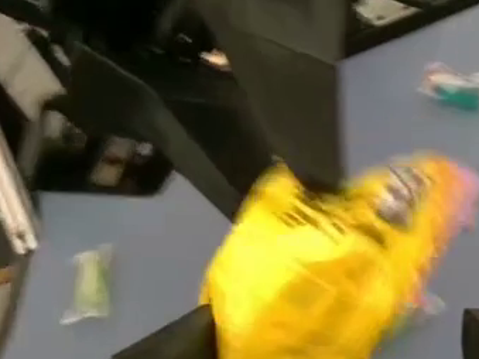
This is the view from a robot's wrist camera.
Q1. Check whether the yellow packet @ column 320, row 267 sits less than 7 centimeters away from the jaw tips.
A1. Yes

